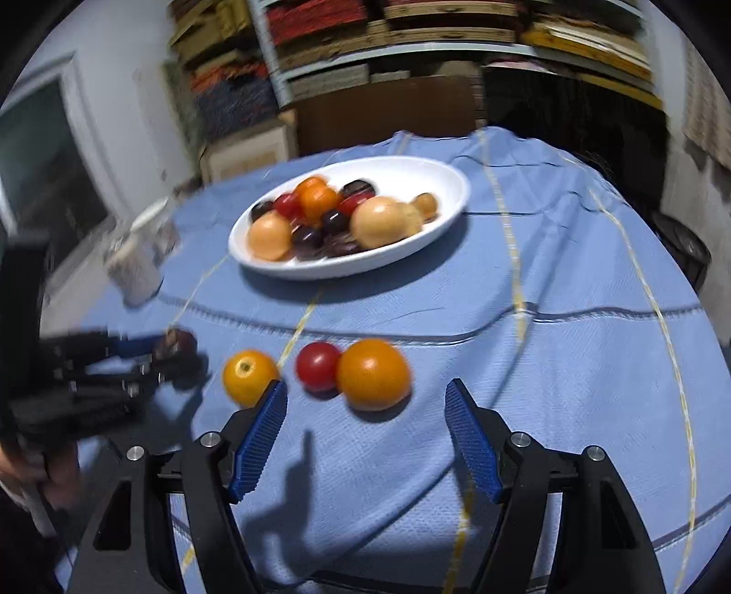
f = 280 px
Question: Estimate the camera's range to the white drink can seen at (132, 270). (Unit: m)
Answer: Roughly 0.261 m from the viewpoint.

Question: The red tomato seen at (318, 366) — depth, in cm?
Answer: About 15.3 cm.

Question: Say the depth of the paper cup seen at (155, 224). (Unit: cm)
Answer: About 31.7 cm from the camera.

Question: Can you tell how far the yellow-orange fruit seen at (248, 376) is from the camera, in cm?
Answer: 14.6 cm from the camera.

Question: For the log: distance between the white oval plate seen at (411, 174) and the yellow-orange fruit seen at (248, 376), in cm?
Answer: My estimate is 30.7 cm.

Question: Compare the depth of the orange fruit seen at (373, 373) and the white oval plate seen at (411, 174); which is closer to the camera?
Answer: The orange fruit is closer to the camera.

